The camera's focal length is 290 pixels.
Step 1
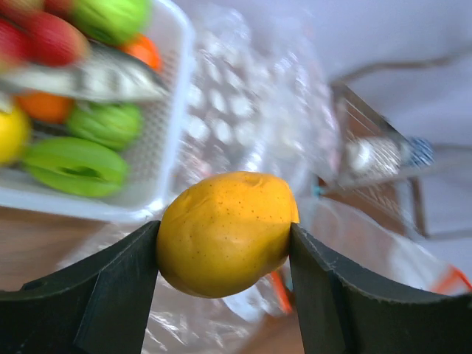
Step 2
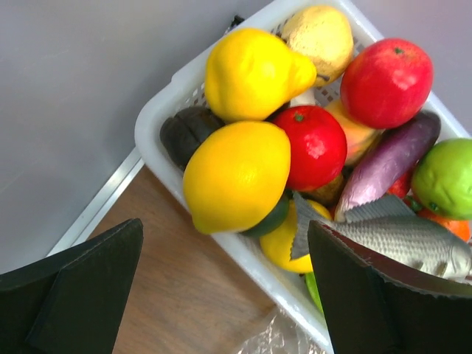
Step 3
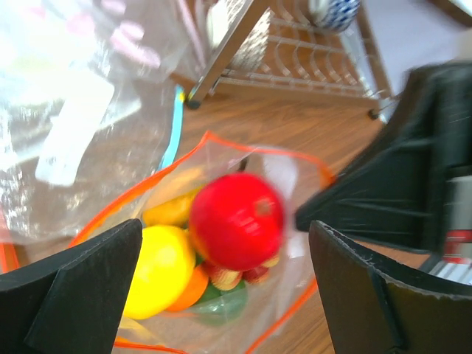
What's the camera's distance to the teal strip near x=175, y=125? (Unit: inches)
Roughly 15.7 inches.
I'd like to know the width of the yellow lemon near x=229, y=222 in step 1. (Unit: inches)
Roughly 2.3 inches.
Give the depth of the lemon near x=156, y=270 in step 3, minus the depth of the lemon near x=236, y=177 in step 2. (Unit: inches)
1.7 inches.
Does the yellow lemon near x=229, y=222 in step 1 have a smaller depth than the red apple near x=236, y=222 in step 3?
Yes.
